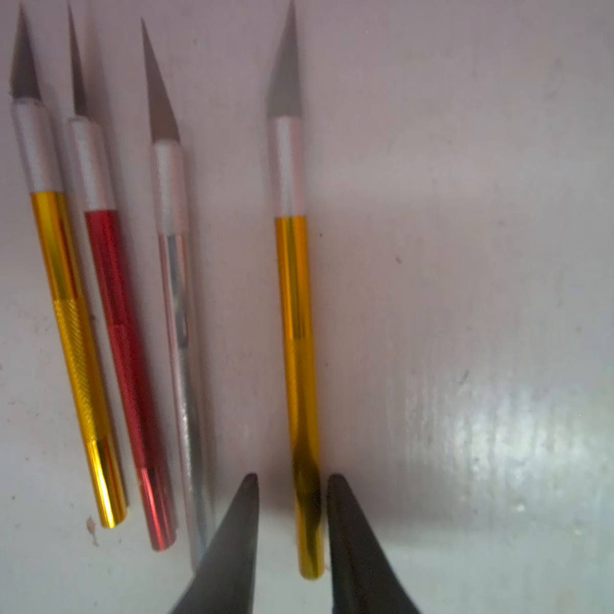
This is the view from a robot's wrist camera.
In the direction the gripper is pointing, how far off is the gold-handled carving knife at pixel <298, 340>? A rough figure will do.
1 centimeter
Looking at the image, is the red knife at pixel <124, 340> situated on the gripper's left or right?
Left
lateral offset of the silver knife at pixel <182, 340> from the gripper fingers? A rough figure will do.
3 centimeters left
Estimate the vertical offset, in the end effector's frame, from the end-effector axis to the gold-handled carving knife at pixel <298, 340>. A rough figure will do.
4 centimeters up
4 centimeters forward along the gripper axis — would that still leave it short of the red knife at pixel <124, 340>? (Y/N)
N
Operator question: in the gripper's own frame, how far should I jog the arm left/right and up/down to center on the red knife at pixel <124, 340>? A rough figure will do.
5 centimeters left and 4 centimeters up
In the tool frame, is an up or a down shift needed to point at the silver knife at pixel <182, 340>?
Up
